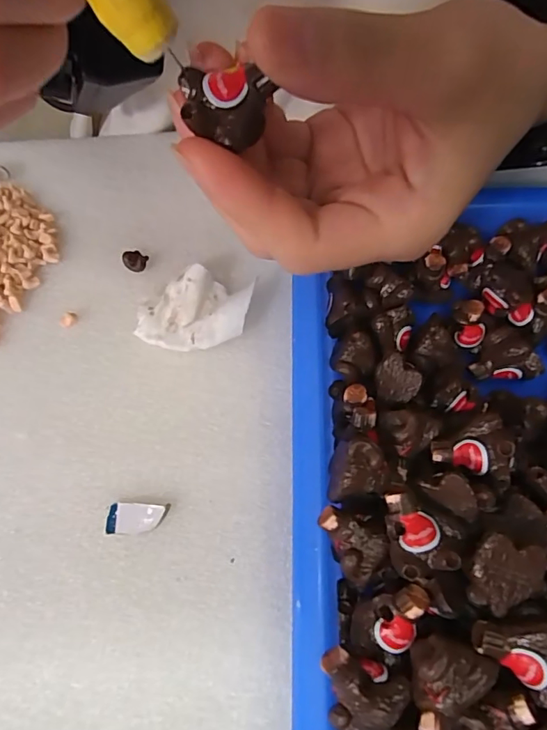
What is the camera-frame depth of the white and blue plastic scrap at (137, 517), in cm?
17.7
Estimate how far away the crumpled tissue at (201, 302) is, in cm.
20.4
